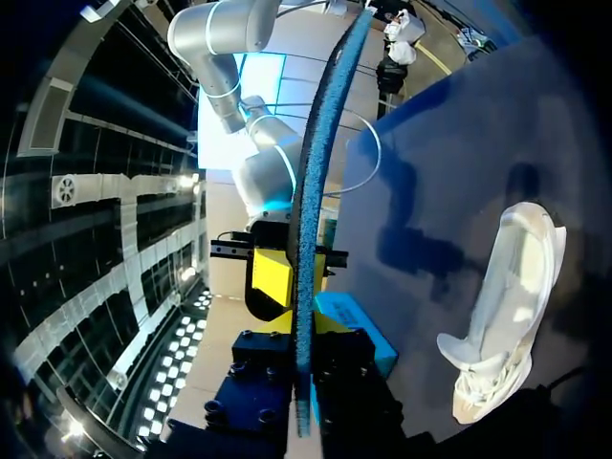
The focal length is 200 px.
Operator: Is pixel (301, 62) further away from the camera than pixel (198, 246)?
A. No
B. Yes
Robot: A.
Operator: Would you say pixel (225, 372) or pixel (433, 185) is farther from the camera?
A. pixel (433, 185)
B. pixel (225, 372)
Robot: B.
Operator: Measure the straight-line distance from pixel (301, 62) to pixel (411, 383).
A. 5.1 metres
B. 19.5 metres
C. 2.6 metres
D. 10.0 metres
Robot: C.
